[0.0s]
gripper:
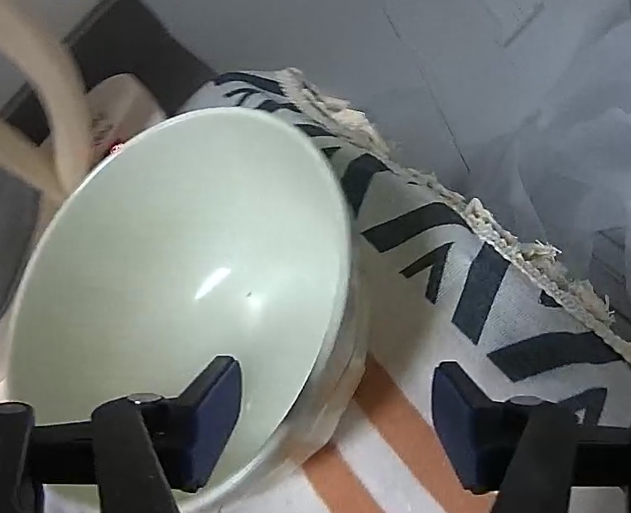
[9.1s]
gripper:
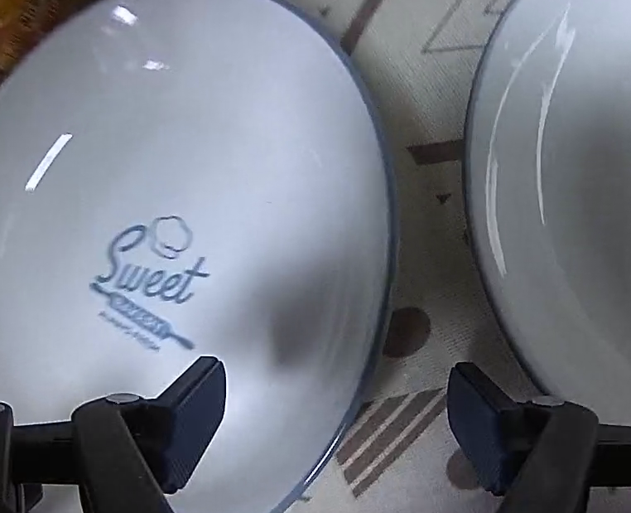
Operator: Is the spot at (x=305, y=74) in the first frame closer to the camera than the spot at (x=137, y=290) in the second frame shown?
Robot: no
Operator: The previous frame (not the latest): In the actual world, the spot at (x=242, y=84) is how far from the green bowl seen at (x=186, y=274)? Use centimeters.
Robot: 16.3cm
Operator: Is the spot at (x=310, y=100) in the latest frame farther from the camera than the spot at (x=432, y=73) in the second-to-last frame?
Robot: no
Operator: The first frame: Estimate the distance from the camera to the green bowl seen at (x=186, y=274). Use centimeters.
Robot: 22.0cm
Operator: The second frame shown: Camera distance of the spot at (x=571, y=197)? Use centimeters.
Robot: 15.9cm
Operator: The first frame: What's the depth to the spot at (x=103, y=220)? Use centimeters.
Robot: 22.0cm
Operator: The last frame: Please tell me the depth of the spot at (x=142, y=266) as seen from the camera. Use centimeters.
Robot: 22.2cm
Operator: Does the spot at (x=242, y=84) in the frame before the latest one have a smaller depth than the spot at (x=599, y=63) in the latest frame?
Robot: no
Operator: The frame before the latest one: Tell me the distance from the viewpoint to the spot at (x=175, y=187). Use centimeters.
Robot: 21.6cm
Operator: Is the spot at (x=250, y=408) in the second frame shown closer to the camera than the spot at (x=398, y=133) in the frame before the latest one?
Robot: yes
